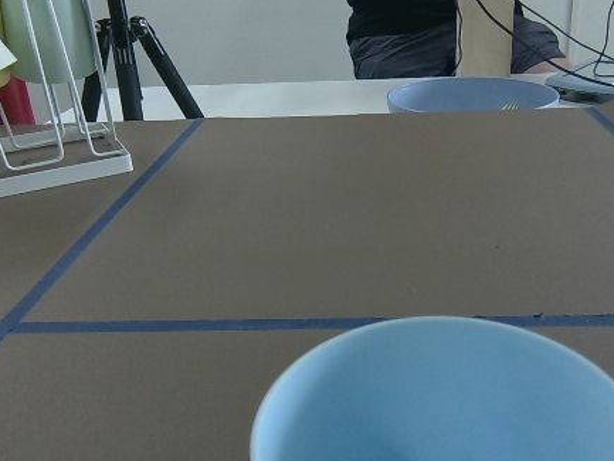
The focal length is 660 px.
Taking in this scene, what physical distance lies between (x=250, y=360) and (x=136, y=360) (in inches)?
2.09

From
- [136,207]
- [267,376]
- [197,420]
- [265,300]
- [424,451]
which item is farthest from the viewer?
[136,207]

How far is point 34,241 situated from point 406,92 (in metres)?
0.50

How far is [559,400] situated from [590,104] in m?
1.02

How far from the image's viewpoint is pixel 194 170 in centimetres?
55.3

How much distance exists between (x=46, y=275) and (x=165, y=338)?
11.1 centimetres

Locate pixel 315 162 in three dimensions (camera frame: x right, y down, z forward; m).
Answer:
(0.007, -0.057, 0.553)

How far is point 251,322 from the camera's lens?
0.33 metres

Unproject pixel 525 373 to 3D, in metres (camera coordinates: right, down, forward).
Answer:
(0.051, 0.034, 0.151)

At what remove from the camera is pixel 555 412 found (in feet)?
0.49

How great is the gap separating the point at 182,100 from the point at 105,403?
685mm

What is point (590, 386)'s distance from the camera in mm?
139

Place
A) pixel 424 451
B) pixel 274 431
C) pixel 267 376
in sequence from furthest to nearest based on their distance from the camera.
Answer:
1. pixel 267 376
2. pixel 424 451
3. pixel 274 431

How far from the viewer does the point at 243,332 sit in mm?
324

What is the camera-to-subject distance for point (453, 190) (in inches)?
18.76

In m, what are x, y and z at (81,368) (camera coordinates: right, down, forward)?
(-0.103, 0.063, 0.308)

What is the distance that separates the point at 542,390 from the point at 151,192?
1.339ft

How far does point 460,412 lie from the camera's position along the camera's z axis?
161 millimetres

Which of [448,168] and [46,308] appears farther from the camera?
[448,168]

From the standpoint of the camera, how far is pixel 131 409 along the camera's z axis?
277 millimetres

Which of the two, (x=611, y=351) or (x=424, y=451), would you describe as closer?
(x=424, y=451)

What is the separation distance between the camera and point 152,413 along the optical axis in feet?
0.90

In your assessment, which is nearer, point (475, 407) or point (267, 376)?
point (475, 407)
